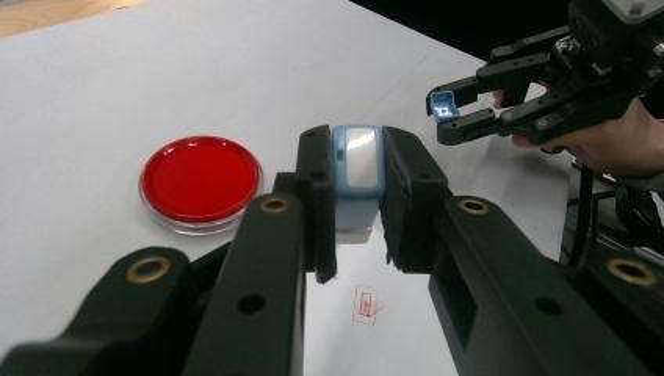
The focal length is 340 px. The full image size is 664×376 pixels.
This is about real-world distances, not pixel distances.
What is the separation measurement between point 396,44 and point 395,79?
0.088m

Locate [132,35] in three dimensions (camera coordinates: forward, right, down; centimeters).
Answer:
(33.8, -20.0, -15.3)

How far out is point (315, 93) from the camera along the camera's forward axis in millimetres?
339

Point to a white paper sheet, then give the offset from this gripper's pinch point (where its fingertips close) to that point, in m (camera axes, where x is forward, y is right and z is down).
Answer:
(348, 342), offset (0.082, 0.004, 0.091)

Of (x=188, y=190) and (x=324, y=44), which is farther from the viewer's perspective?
(x=324, y=44)

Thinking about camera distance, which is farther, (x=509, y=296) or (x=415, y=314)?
(x=415, y=314)

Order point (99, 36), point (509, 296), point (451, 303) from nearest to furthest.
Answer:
point (509, 296), point (451, 303), point (99, 36)

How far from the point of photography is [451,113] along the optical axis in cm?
24.8

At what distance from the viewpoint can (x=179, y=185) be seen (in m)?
0.221

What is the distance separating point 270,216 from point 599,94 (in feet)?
0.815

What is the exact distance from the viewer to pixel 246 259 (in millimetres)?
63

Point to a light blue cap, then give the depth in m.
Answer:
(443,102), 0.254 m

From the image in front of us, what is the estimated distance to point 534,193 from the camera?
0.307 meters

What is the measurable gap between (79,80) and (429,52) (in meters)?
0.394

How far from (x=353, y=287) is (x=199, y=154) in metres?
0.141

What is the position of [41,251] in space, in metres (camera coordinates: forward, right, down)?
(0.189, -0.163, 0.035)

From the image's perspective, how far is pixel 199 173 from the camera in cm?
23.1

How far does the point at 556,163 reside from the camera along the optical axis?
1.128 feet

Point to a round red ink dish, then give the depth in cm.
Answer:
(201, 180), 22.7 cm

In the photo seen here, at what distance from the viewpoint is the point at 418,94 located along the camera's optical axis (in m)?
0.377
